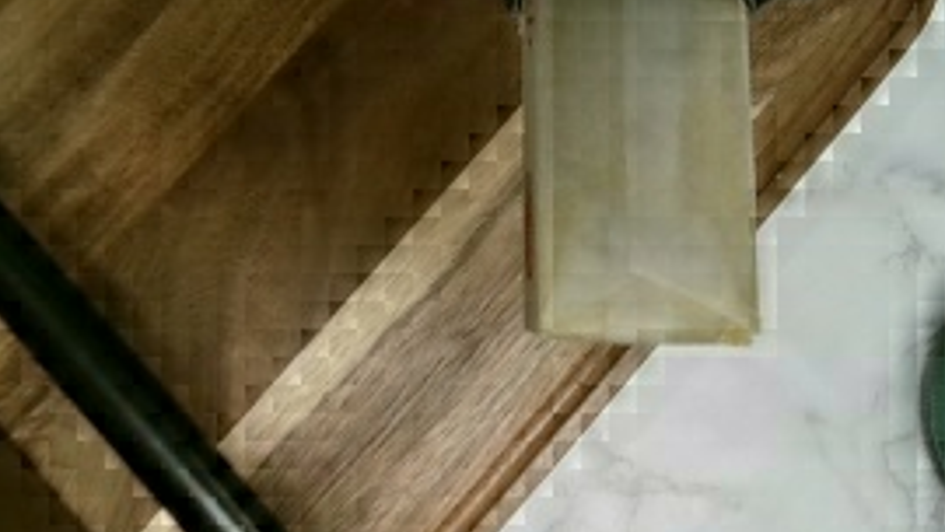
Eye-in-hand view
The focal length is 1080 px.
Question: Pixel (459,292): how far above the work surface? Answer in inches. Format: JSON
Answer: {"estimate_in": 0.7}

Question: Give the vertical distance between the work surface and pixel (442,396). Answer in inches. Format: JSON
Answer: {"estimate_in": 0.6}

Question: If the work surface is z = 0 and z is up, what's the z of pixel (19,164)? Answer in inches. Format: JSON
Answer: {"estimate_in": 0.7}

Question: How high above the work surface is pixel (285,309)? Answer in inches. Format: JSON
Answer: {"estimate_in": 0.6}

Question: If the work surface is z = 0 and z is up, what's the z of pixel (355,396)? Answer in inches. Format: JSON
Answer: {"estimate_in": 0.6}

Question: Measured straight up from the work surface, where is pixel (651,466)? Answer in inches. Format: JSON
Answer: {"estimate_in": 0.0}

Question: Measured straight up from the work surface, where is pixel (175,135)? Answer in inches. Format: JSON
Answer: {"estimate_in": 0.7}

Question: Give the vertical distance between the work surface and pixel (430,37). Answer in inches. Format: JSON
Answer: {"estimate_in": 0.7}

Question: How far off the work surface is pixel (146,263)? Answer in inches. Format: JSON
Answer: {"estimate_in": 0.7}

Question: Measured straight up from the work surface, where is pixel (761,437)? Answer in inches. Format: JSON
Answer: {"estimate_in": 0.0}

